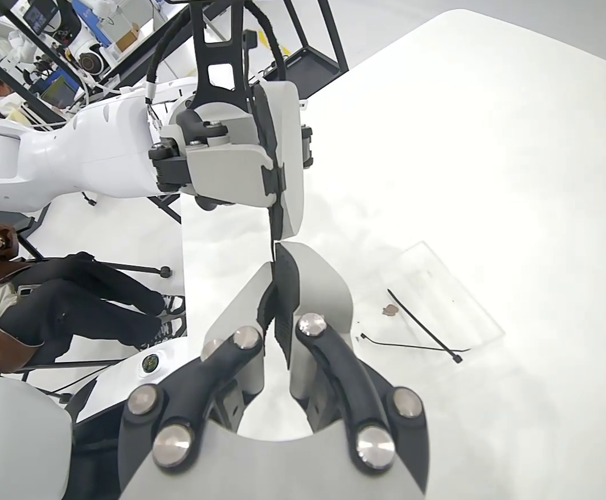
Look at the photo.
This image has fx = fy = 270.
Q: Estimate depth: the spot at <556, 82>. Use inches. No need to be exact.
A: Approximately 12 in
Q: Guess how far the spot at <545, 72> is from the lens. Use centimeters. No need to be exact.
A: Approximately 32 cm
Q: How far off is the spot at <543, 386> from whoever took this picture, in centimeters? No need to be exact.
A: Approximately 19 cm
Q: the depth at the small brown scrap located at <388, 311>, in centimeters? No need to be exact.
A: Approximately 26 cm
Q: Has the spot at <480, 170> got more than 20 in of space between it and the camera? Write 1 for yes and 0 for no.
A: 0
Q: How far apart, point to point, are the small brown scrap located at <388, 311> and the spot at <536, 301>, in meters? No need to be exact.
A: Approximately 0.12 m
